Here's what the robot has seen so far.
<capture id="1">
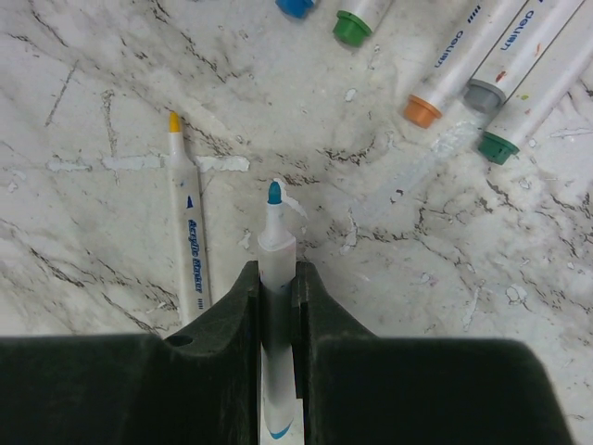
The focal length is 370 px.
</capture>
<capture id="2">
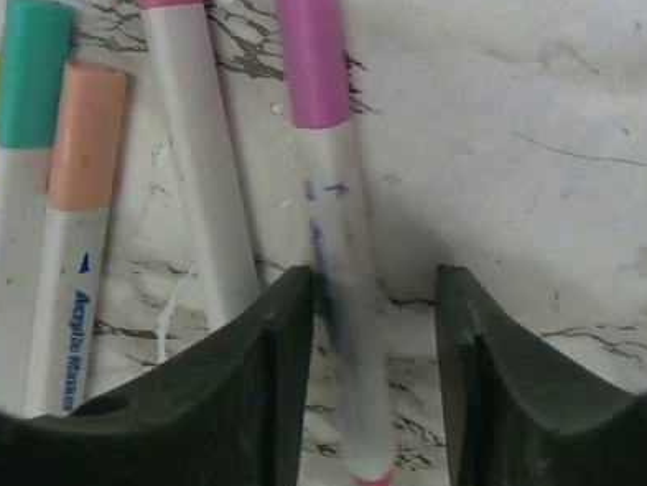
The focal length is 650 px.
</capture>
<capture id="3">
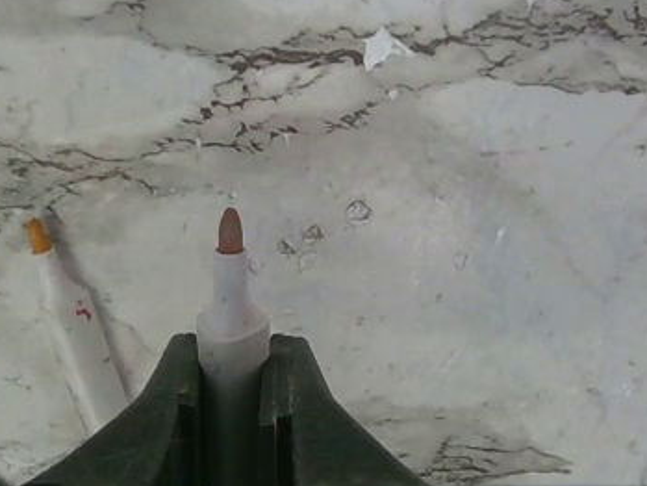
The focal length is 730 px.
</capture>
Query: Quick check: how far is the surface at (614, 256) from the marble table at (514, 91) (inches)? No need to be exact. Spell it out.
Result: Two inches.
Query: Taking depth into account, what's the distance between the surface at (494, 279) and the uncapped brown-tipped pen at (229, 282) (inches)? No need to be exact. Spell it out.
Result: Three inches.
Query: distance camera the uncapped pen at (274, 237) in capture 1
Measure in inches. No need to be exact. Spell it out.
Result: Five inches.
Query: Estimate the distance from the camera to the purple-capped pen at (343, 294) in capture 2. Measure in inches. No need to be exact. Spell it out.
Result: Six inches.
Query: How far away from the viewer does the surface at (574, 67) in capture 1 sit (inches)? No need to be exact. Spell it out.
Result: Four inches.
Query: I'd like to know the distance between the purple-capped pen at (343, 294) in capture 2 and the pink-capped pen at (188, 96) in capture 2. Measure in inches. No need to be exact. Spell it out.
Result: Two inches.
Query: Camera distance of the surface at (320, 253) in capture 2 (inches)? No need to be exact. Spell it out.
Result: Six inches.
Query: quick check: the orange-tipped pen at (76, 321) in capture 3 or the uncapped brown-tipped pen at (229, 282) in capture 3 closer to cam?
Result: The uncapped brown-tipped pen.
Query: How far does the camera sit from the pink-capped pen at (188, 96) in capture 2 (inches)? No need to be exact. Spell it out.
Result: Five inches.
